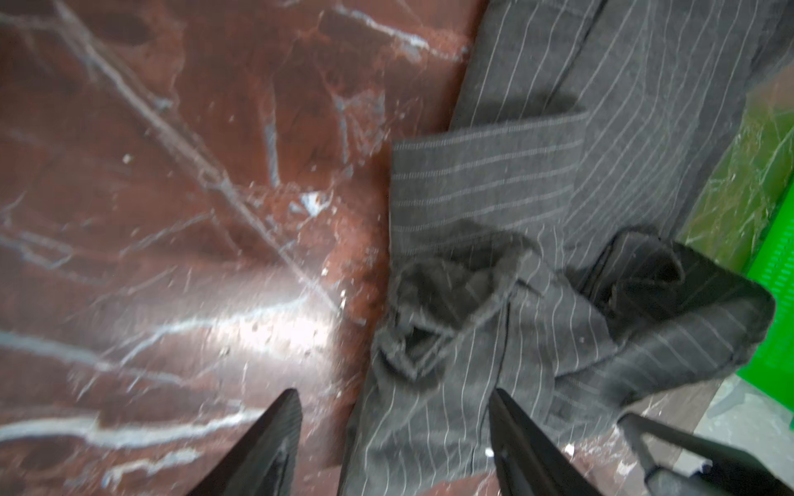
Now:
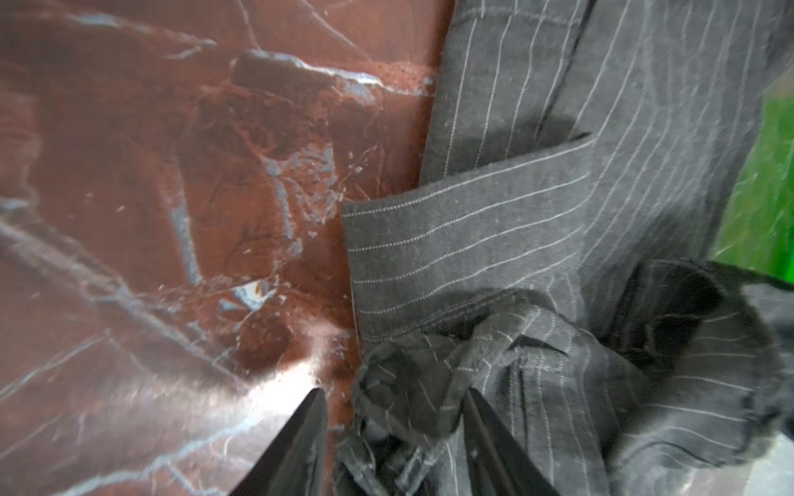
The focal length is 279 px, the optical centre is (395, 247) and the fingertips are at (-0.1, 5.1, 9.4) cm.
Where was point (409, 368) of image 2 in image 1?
[428, 284]
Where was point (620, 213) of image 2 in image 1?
[604, 182]
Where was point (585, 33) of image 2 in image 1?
[595, 25]
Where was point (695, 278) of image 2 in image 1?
[661, 254]
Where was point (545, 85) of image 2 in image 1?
[558, 65]
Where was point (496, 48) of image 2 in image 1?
[523, 29]
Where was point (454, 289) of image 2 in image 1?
[467, 221]
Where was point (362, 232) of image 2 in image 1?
[406, 161]
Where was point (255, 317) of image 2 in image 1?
[313, 221]
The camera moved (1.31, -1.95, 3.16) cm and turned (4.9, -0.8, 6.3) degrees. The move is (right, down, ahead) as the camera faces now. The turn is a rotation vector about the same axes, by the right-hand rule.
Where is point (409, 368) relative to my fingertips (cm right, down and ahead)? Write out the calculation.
In image 1: (428, 284)
Lens distortion: small, but non-square pixels can throw off triangulation
Depth ~ 9.7 cm
Right of the camera ~ 0.5 cm
Down from the camera ~ 3.9 cm
Offset = (right, down, depth) - fingertips = (0.5, 3.9, 9.7) - (-0.1, 5.1, 9.4) = (0.6, -1.2, 0.3) cm
Would closing now pinch that exact spot? maybe
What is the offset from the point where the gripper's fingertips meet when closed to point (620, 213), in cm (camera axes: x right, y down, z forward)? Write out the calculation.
In image 1: (604, 182)
Lens distortion: small, but non-square pixels can throw off triangulation
Depth ~ 13.0 cm
Right of the camera = (x - centre x) * depth / focal length = (620 - 395) * 13.0 / 279 = 10.5 cm
Down from the camera = (y - centre y) * depth / focal length = (213 - 247) * 13.0 / 279 = -1.6 cm
Offset = (right, down, depth) - fingertips = (10.5, -1.6, 13.0) - (-0.1, 5.1, 9.4) = (10.6, -6.7, 3.6) cm
Would closing now pinch that exact spot? no
